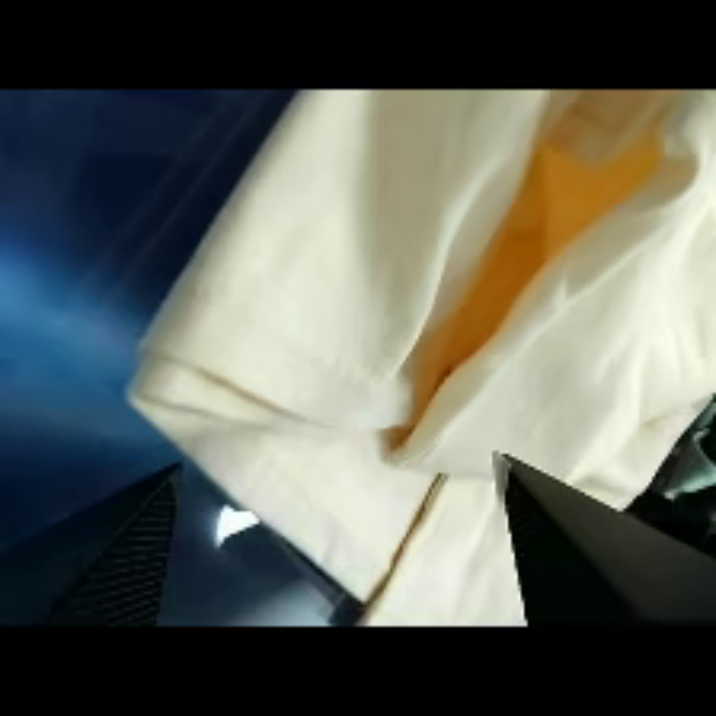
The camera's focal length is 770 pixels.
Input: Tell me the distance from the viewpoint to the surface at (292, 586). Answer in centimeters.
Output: Roughly 27.7 cm
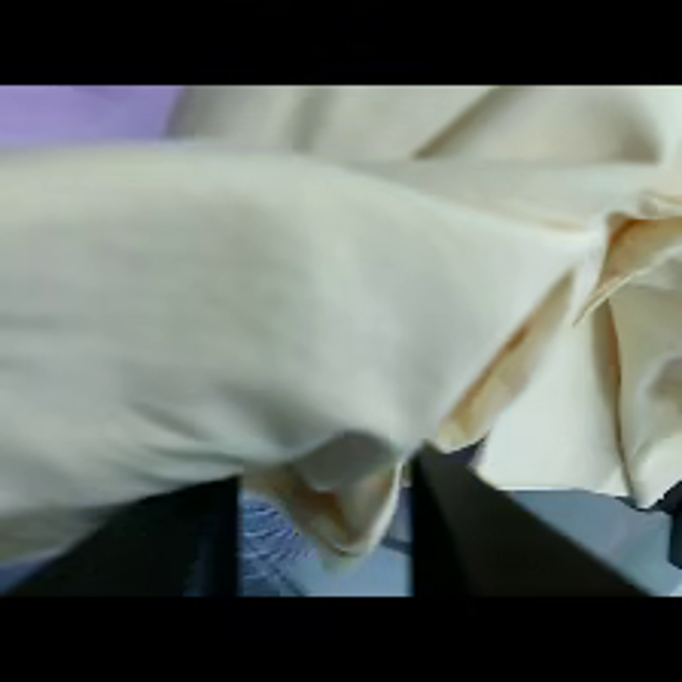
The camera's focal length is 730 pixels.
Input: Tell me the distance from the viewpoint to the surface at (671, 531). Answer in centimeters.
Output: Roughly 45.8 cm
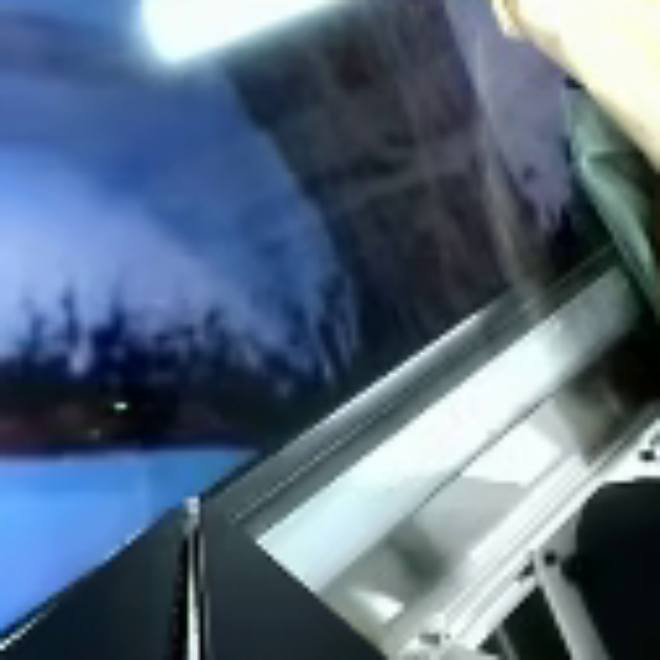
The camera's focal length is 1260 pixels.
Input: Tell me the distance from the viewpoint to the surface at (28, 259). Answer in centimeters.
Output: Roughly 55.5 cm
